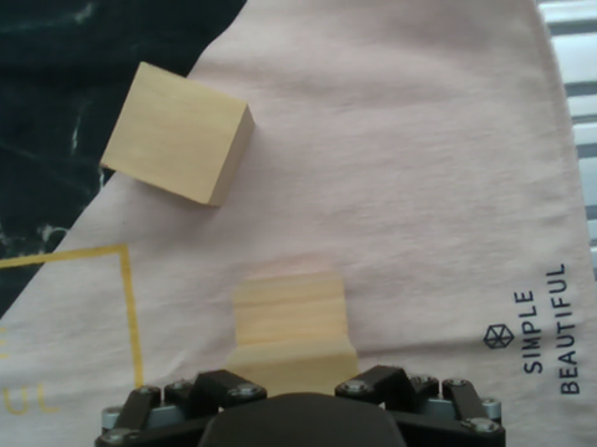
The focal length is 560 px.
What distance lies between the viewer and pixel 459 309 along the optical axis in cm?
35.5

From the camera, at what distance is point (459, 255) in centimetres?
35.5

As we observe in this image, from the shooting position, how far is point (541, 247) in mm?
352

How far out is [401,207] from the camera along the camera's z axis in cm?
35.6

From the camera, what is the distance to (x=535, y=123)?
351mm

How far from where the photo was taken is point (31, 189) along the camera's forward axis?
1.172ft

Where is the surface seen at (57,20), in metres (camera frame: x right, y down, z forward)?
(-0.151, -0.128, 0.357)

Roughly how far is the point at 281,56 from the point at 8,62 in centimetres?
17.1

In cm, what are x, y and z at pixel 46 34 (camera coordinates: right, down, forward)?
(-15.8, -11.9, 35.7)

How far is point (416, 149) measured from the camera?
35.6cm

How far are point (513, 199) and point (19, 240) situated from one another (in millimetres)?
312

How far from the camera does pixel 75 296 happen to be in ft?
1.172

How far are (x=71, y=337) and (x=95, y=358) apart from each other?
0.020m

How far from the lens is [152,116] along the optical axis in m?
0.299

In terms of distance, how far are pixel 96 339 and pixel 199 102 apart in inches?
6.53

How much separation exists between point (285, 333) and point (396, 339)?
9.3cm

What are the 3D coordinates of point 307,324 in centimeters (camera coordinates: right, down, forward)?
(0.5, 5.4, 29.7)

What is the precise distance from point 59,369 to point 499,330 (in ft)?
0.907
